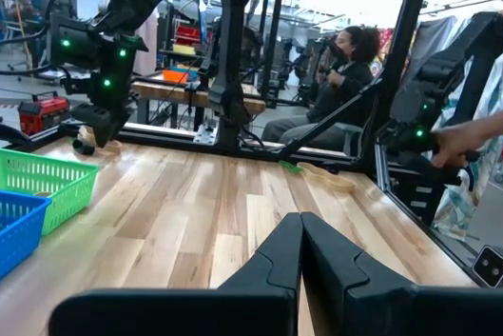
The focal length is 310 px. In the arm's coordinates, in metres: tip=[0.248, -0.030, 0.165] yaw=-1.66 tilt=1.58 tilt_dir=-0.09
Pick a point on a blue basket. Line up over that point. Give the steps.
Blue basket: pixel (5, 213)
Spot straight below the gripper: below the image
Offset right in the image ≈ -0.284 m
Offset up in the image ≈ 0.200 m
Image right, in the arm's axes = (cos(yaw), sin(yaw)) = (cos(-1.66), sin(-1.66)) = (-0.089, -0.996)
Image up, in the arm's axes = (-sin(yaw), cos(yaw)) = (0.996, -0.089)
Move = offset right × image right + offset up × image up = -0.284 × (-0.089, -0.996) + 0.200 × (0.996, -0.089) = (0.224, 0.265) m
New position = tip + move = (0.248, -0.030) + (0.224, 0.265) = (0.472, 0.235) m
Length of the move = √(0.224² + 0.265²) = 0.347 m
Lined up to begin with (within 0.02 m)? 0.347 ≥ 0.02, so no
